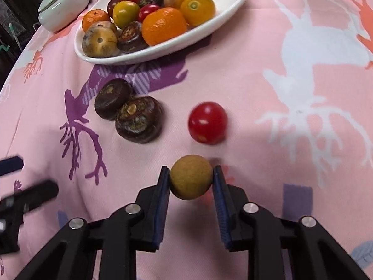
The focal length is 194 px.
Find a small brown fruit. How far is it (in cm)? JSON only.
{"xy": [190, 176], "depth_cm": 10.7}
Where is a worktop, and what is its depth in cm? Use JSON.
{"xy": [305, 137], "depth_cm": 13.1}
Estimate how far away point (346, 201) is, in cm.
10.2
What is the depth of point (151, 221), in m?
0.073
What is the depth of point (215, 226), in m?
0.124
